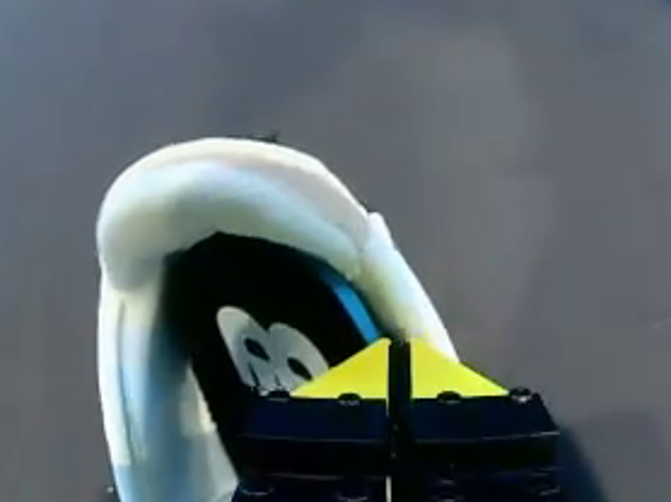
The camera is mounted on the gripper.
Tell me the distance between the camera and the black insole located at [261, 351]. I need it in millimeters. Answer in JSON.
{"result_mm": 124}
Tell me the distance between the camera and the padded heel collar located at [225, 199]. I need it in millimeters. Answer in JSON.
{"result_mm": 91}
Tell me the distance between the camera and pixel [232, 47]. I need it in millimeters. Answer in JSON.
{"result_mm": 219}
